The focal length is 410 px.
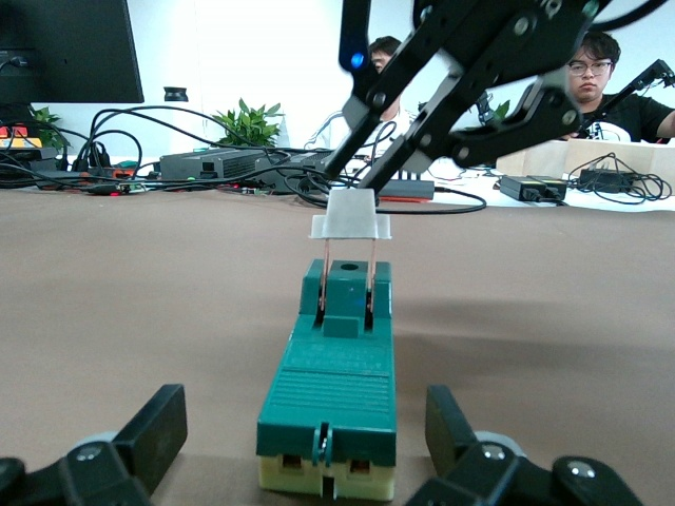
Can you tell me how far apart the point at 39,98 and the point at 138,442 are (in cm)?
93.4

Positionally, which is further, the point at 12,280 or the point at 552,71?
the point at 12,280

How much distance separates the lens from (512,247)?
0.411m

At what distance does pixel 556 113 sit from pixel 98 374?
26.0 centimetres

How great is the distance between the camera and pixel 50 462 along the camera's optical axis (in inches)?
5.67

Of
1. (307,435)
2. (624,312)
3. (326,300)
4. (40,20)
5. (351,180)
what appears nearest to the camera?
(307,435)

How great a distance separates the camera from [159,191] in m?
0.685

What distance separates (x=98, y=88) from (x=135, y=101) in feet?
0.242

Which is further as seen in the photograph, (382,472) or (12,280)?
(12,280)

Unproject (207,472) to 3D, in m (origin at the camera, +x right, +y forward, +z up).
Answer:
(-0.046, 0.141, -0.075)

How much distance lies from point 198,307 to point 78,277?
11.9cm

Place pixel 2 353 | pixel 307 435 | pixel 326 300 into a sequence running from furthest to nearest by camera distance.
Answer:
pixel 2 353
pixel 326 300
pixel 307 435

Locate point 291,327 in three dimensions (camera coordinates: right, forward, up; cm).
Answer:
(-2.9, 24.4, -4.2)

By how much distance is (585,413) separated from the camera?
173 millimetres

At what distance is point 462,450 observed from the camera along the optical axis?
115 millimetres

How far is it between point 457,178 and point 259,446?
910mm

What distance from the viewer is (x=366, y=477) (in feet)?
0.419

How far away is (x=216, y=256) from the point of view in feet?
1.198

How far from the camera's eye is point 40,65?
772mm

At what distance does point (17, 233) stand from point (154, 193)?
0.835 feet

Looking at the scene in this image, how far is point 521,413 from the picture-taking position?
0.567 feet

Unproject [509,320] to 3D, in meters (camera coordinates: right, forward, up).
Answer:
(0.107, 0.256, -0.040)
